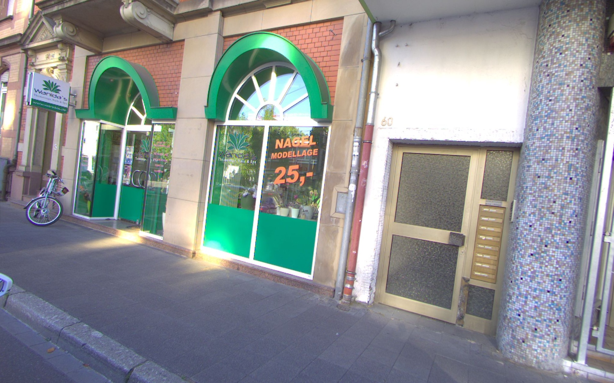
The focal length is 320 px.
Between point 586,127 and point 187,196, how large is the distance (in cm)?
558

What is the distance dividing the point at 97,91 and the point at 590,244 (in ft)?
29.1

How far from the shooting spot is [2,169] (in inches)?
369

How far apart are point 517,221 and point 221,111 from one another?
15.2 feet

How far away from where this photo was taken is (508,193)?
3714 millimetres

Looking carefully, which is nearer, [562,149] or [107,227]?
[562,149]

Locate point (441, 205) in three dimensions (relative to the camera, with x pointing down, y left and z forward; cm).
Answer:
(7, -174, 414)

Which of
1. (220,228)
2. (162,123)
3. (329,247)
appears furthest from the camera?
(162,123)

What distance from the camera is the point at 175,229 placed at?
5.87m

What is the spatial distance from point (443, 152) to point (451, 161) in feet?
0.52

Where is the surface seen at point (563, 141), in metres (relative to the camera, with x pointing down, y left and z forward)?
(-0.54, -2.43, 3.01)

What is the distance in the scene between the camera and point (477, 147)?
3.98m

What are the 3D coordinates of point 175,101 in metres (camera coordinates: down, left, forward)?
(-1.84, 2.55, 6.08)

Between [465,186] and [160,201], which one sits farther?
[160,201]

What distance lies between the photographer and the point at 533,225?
3141 millimetres

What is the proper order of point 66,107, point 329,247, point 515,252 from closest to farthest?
point 515,252, point 329,247, point 66,107

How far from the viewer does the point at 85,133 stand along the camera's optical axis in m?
7.69

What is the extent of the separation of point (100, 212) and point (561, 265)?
339 inches

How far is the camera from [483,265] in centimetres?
387

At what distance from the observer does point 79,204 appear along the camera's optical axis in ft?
25.7

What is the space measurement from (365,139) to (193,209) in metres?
3.26

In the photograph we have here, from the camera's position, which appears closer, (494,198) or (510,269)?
(510,269)

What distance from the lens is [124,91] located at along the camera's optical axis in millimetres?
7345
